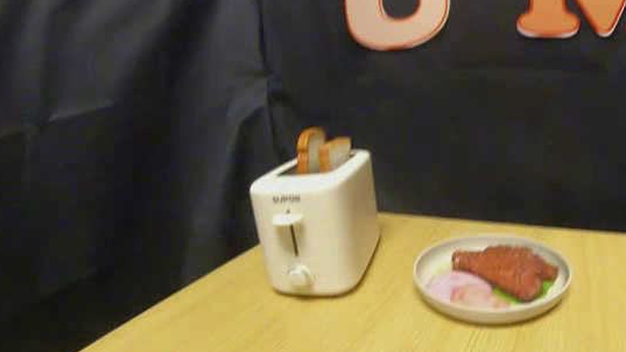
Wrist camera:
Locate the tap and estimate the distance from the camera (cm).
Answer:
The camera can't see the tap from here.
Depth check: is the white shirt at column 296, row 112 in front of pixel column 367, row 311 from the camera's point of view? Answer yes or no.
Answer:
I can't spot any white shirt.
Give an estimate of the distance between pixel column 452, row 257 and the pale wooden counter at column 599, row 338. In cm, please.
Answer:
Around 25.3cm, point to point.
